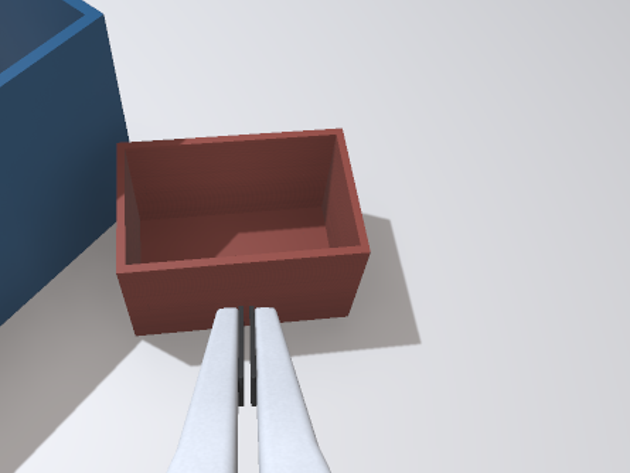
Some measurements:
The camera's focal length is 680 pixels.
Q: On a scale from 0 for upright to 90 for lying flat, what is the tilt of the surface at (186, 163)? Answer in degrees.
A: 0
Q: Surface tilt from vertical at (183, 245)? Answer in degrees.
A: 90
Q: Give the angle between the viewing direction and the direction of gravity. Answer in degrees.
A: 30
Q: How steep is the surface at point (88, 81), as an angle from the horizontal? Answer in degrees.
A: 90
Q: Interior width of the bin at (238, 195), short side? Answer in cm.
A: 5.2
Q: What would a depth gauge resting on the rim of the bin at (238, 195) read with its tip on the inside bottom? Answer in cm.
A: 5.5
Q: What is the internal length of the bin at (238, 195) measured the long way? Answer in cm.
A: 8.6
